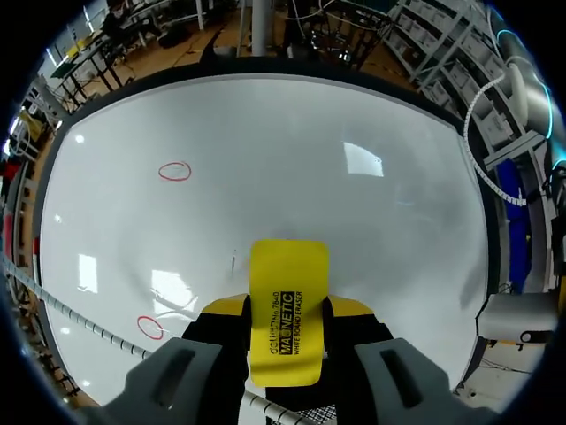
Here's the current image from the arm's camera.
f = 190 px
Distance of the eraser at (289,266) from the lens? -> 9.9 centimeters
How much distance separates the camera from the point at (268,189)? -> 16.6 centimeters
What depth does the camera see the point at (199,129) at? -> 17.2 centimeters
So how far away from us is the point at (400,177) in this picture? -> 18.8 centimeters
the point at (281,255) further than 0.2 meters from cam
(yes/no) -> no
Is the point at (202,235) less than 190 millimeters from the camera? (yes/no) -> yes
